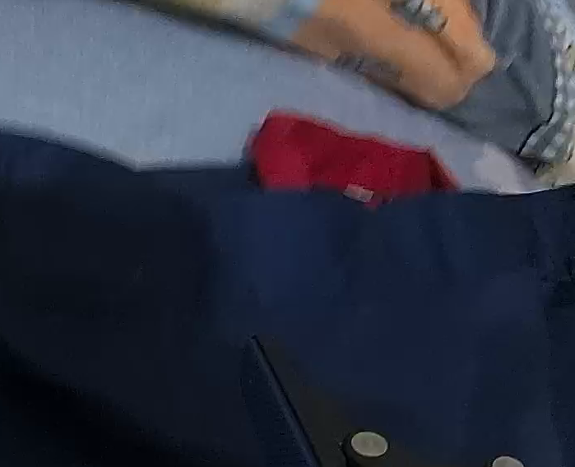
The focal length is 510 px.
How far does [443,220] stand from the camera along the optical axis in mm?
293

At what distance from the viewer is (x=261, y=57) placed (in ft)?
1.08

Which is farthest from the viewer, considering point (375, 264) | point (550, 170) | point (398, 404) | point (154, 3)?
point (550, 170)

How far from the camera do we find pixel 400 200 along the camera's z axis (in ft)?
0.95

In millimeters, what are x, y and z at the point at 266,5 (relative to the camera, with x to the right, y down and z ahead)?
(-7, -151, 317)

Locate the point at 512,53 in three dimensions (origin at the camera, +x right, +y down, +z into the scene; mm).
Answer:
(226, -159, 429)

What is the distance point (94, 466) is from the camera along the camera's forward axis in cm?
12.7

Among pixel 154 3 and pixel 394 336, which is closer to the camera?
pixel 394 336

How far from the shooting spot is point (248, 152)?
27.0 cm

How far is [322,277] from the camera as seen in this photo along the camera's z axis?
0.719ft

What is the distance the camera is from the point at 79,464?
12.6 cm

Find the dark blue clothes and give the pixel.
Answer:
[223,332]

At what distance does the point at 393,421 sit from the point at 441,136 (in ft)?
0.98

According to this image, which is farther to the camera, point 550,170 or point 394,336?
point 550,170

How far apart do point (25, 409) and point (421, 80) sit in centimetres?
39.0

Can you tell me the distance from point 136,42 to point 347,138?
0.14 metres

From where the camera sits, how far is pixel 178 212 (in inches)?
8.02
